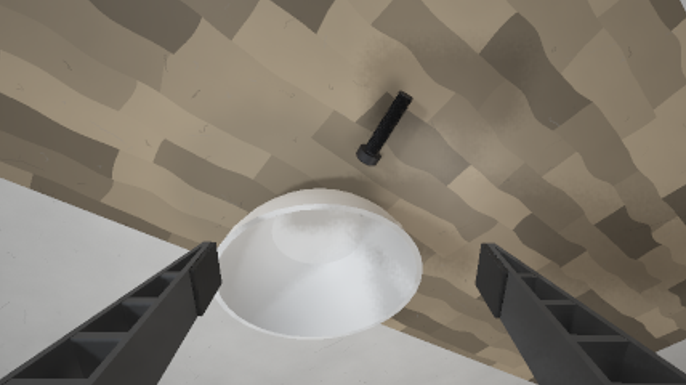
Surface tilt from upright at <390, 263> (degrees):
31°
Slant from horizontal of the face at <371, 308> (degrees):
72°
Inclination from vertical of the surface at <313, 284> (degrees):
42°
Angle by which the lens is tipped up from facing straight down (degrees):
38°
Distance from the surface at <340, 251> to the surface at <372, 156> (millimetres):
78 mm
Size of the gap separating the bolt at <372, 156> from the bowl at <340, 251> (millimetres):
16 mm
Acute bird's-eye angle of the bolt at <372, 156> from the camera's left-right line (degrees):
63°
